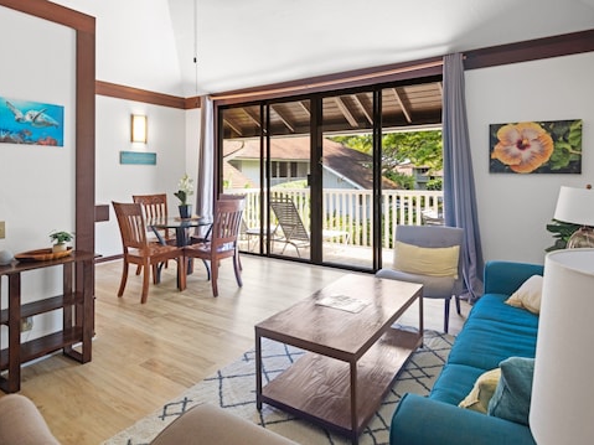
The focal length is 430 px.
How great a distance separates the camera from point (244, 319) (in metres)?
3.84

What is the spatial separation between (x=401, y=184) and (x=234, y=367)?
355 centimetres

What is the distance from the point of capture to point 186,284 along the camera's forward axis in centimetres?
494

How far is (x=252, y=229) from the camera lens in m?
7.02

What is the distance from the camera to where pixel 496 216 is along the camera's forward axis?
459cm

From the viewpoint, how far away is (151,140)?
21.8 ft

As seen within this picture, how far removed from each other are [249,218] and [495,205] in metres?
3.83

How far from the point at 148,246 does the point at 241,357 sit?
6.41ft

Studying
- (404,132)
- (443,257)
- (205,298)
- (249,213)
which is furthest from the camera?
(249,213)

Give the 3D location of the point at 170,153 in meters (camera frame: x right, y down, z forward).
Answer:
(-2.11, -1.16, 6.97)

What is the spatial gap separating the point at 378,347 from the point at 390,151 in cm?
315

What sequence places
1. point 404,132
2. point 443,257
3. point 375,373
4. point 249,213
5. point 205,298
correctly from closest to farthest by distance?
point 375,373, point 443,257, point 205,298, point 404,132, point 249,213

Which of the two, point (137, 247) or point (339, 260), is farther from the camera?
point (339, 260)

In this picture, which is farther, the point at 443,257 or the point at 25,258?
the point at 443,257

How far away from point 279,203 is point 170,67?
106 inches

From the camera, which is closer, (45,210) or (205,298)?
(45,210)

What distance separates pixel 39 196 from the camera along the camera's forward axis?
2820 millimetres

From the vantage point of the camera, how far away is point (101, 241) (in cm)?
597

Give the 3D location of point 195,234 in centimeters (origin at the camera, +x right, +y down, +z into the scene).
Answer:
(-152, 18, 626)

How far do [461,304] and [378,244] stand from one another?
1.39 meters

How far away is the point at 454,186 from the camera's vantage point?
462 centimetres

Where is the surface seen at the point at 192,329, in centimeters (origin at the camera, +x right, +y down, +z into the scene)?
(-89, 90, 356)

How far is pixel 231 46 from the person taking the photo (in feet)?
18.6
